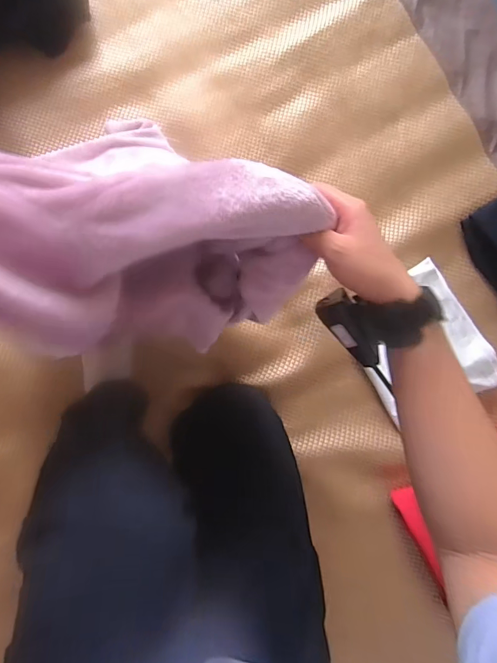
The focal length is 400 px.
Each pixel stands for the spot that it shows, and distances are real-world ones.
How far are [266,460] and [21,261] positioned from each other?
0.409 meters

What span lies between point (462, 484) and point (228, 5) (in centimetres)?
70.6

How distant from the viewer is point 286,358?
64.0cm

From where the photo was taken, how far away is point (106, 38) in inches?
21.56

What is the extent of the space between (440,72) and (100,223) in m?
0.668

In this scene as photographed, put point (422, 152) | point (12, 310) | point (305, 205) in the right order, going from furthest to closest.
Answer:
point (422, 152) → point (305, 205) → point (12, 310)

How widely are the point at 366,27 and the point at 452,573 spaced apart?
2.351ft

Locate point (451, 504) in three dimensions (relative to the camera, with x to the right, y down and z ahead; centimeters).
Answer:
(14.4, 11.8, 33.6)

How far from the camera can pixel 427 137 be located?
2.033 ft

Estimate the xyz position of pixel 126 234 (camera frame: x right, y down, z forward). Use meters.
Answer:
(-0.077, -0.063, 0.238)

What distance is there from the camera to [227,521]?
53.7cm

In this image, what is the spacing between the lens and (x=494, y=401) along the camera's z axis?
0.680 m

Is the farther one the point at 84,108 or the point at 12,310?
the point at 84,108

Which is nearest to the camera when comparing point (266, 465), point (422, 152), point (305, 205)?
point (305, 205)

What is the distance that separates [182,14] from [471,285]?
0.633 metres

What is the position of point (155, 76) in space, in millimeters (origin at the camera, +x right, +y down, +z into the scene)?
(-151, -413, 572)

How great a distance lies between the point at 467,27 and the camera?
60.7 cm

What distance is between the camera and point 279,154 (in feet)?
1.983

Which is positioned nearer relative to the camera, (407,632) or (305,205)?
(305,205)

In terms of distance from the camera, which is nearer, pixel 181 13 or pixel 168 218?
pixel 168 218

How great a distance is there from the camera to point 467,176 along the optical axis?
63.6cm

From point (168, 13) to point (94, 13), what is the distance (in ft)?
0.389

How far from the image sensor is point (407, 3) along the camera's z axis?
1.960 ft
